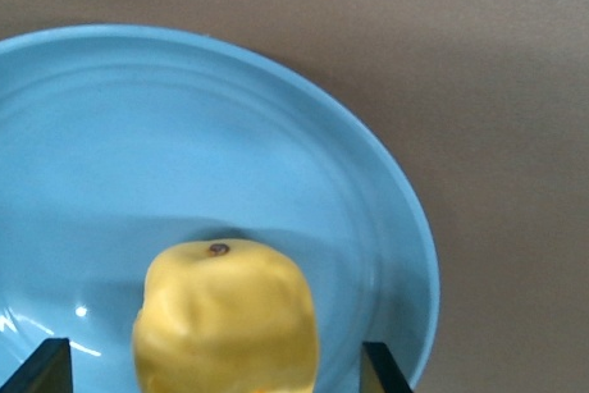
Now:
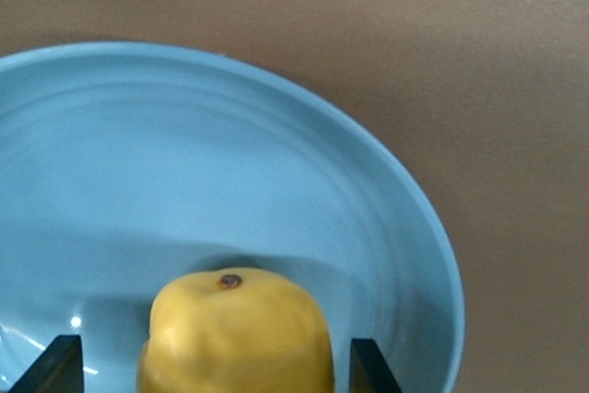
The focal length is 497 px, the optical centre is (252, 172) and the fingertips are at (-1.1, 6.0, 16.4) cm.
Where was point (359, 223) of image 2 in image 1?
[342, 199]
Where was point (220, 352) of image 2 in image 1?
[208, 313]
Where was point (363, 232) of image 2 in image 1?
[346, 208]
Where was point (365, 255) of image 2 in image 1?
[348, 229]
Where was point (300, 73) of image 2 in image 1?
[284, 54]
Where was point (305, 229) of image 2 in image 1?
[291, 204]
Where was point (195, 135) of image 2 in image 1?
[186, 114]
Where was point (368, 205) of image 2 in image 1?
[351, 183]
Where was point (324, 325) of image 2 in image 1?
[307, 290]
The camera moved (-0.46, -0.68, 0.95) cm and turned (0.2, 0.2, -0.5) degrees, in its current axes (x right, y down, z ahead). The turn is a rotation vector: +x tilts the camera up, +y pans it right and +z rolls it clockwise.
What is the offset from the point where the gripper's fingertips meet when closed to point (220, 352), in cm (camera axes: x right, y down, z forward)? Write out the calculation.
Match in image 1: (208, 313)
Lens distortion: small
Corrected for the turn = (208, 313) rotated by (-0.2, -0.2, 0.5) degrees = (205, 315)
Shift in y = 315 - 352 = -37 px
Pixels from centre = 315 - 172 = 143 px
Depth = (focal length * move down - pixels from centre * move ahead) / shift = (497 * (-0.68) - 143 * 0.95) / (-37) = (-337.96 - 135.85) / (-37) = -473.81 / (-37) = 12.8 cm
Right of the camera = (x - centre x) * depth / focal length = (220 - 252) * 12.8 / 497 = -0.8 cm
Down from the camera = (y - centre y) * depth / focal length = (352 - 172) * 12.8 / 497 = 4.6 cm
From the fingertips = (right, down, depth) - fingertips = (-0.8, 4.6, 12.8) - (-1.1, 6.0, 16.4) = (0.3, -1.4, -3.6) cm
Is that point where the fingertips would close? maybe
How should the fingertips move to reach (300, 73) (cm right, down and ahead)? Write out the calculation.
Match in image 1: (284, 54)
Lens distortion: small
Corrected for the turn = (284, 54) rotated by (-0.2, -0.2, 0.5) degrees = (283, 56)
Shift in x = 283 - 300 = -17 px
Pixels from centre = 283 - 252 = 31 px
Depth = (focal length * move right - pixels from centre * move ahead) / shift = (497 * (-0.46) - 31 * 0.95) / (-17) = (-228.62 - 29.45) / (-17) = -258.07 / (-17) = 15.2 cm
Right of the camera = (x - centre x) * depth / focal length = (300 - 252) * 15.2 / 497 = 1.5 cm
Down from the camera = (y - centre y) * depth / focal length = (73 - 172) * 15.2 / 497 = -3.0 cm
From the fingertips = (right, down, depth) - fingertips = (1.5, -3.0, 15.2) - (-1.1, 6.0, 16.4) = (2.6, -9.0, -1.2) cm
Is that point where the fingertips would close? no
